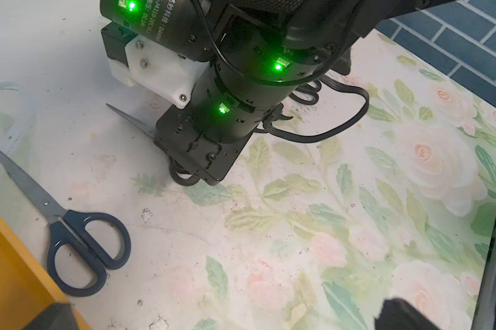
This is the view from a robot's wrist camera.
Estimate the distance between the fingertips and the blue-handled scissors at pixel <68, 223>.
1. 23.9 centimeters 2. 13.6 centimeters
1
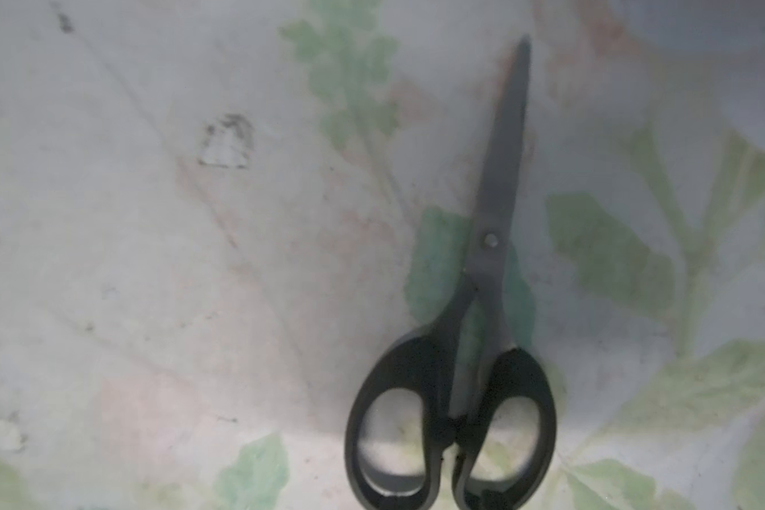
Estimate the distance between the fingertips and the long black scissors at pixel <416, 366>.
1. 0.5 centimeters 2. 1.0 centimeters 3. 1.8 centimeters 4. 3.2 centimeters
4
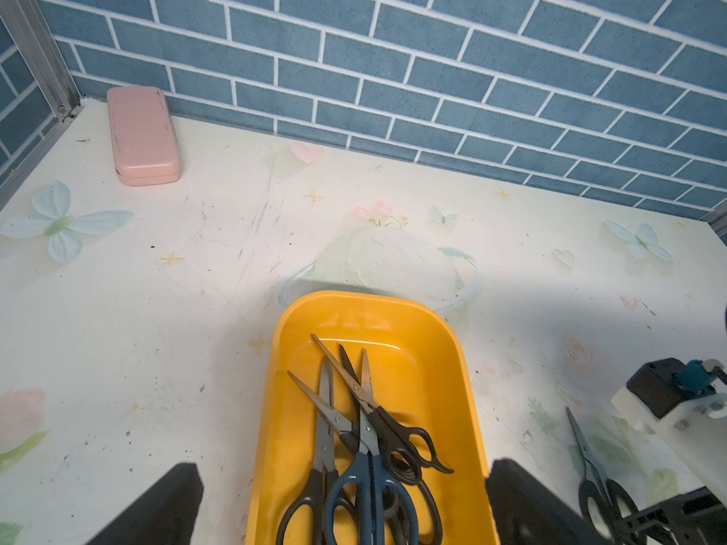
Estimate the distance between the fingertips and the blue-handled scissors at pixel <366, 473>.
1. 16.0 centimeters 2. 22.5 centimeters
1
